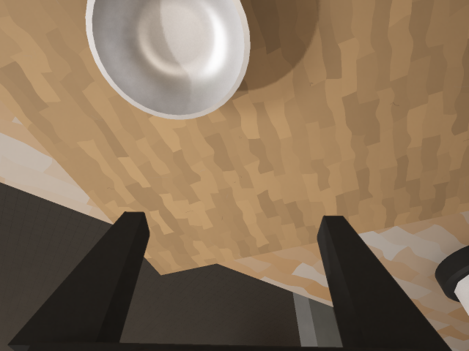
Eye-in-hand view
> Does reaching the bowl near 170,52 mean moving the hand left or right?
left
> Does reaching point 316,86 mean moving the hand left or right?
right
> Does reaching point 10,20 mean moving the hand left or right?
left
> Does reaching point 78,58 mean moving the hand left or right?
left
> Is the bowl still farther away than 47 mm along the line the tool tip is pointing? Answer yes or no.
yes
